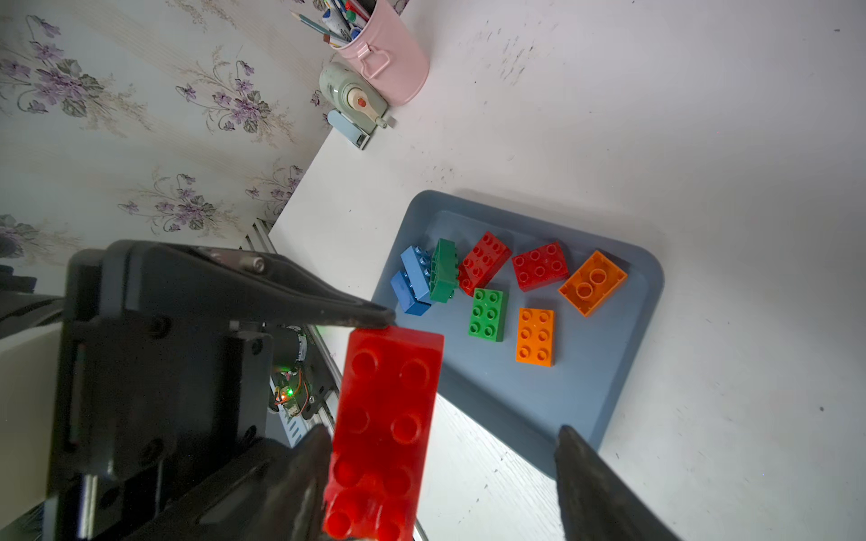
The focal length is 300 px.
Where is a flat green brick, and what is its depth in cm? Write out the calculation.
Pixel: (487, 314)
Edge pixels: (471, 313), (504, 316)
Apparent size = √((504 − 471)² + (316 − 313)²) = 33 px
Real size ≈ 3.5 cm
Depth = focal length × real size / apparent size = 300 × 3.5 / 33 = 31.8 cm
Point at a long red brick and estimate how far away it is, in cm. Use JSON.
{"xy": [388, 421], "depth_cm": 10.7}
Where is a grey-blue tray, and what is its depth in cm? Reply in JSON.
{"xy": [516, 402], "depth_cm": 30.1}
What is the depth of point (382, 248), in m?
0.439
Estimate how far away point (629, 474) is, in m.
0.245
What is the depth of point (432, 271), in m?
0.349
